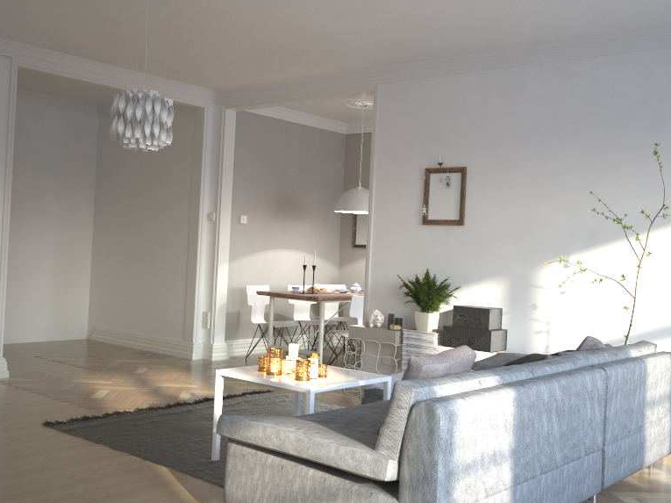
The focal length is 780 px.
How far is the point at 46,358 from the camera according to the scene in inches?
305

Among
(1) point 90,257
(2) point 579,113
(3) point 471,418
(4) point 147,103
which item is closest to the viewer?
(3) point 471,418

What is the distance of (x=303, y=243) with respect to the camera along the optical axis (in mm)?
9289

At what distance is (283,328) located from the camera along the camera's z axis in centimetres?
910

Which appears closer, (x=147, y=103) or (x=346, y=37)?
(x=147, y=103)

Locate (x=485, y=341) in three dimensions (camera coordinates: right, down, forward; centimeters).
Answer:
(111, 67, 574)

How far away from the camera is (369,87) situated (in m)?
6.84

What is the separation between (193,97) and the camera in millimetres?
7952

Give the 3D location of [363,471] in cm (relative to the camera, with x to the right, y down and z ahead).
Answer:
(10, 78, 276)

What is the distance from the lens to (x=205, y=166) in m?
8.11

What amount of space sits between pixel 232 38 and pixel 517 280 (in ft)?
9.36

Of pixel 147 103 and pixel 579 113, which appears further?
pixel 579 113

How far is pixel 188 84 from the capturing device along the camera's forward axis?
7.80 m

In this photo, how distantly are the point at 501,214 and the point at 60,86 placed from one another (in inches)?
197

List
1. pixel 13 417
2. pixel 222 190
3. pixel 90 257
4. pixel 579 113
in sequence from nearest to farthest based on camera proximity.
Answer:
1. pixel 13 417
2. pixel 579 113
3. pixel 222 190
4. pixel 90 257

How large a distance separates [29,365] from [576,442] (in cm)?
544

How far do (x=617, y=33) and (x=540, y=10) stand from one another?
2.44ft

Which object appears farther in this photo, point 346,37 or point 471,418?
point 346,37

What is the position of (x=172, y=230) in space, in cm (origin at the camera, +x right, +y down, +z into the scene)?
(-175, -23, 839)

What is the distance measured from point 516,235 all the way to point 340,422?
2894 millimetres

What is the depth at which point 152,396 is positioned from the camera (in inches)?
239

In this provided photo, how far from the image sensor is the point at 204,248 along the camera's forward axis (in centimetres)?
816

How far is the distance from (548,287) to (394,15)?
224 cm
